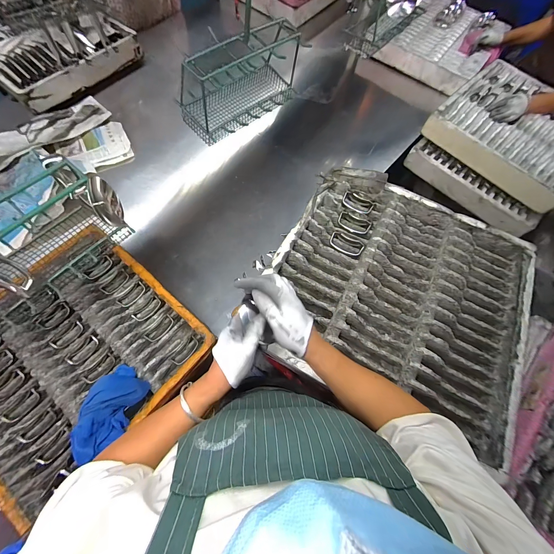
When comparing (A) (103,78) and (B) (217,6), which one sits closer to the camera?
(A) (103,78)

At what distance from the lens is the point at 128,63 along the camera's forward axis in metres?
1.084

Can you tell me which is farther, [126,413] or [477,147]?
[477,147]

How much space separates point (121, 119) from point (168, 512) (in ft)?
5.117

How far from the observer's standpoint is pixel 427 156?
1005 mm

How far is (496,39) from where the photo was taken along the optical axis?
1.063m

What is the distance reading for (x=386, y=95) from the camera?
114.2cm

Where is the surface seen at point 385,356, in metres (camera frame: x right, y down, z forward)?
(0.225, 0.164, 0.522)

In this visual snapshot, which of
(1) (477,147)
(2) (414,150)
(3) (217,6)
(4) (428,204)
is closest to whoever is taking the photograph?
(4) (428,204)

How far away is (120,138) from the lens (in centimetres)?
97.7

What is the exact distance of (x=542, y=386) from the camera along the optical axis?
1.852 ft

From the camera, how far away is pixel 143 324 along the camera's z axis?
717 mm

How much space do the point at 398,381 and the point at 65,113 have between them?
147.5 cm

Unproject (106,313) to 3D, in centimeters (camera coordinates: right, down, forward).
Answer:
(-48.1, 10.3, 71.1)

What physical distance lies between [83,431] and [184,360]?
0.244 meters

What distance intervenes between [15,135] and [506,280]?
164.5cm

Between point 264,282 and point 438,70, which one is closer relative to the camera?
point 264,282

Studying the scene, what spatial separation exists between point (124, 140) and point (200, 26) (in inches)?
40.16

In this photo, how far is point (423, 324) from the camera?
1.754ft

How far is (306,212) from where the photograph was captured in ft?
2.069

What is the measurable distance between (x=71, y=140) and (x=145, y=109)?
17.46 inches

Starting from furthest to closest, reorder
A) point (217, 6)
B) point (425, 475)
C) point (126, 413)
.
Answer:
point (217, 6)
point (126, 413)
point (425, 475)

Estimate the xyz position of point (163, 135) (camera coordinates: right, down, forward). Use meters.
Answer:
(-0.595, -0.746, 1.329)
